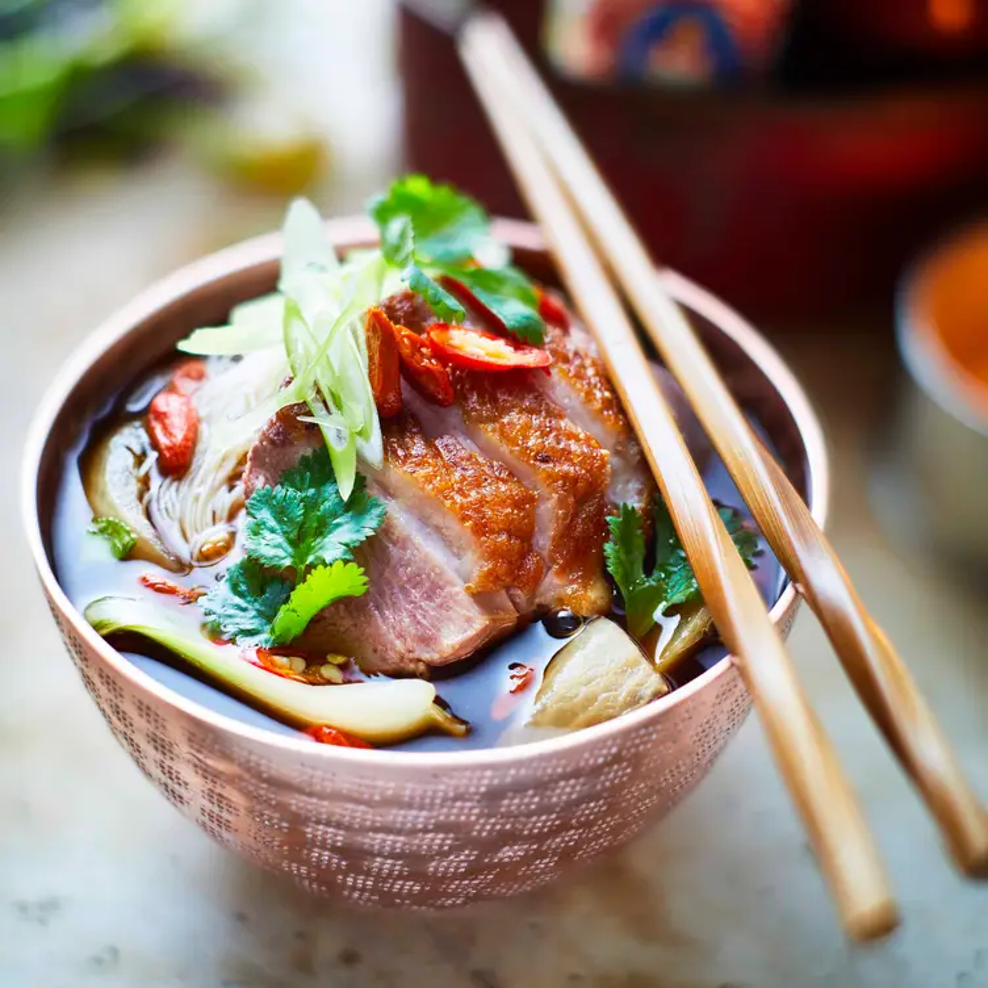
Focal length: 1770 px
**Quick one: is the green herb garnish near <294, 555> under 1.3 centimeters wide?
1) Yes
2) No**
2

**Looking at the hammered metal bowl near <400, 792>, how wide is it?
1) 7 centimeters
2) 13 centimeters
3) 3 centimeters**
2

